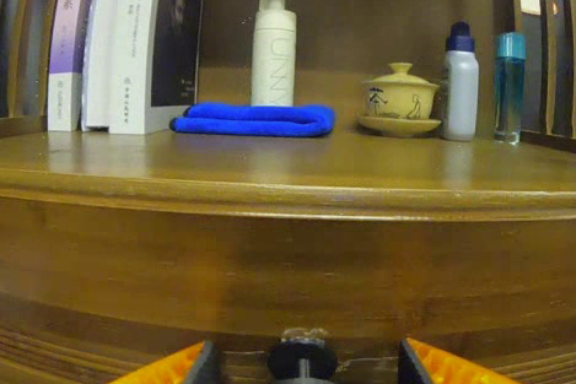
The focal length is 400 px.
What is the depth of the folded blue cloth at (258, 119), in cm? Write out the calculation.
True size ≈ 14.3 cm
Opposite edges: (177, 117), (334, 122)
Size in pixels = √((334 - 177)² + (122 - 117)²) = 157 px
Distance = focal length · true size / size in pixels = 400 · 14.3 / 157 = 36.4 cm
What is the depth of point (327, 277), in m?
0.141
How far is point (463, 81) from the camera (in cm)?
37.4
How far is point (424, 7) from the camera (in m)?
0.465
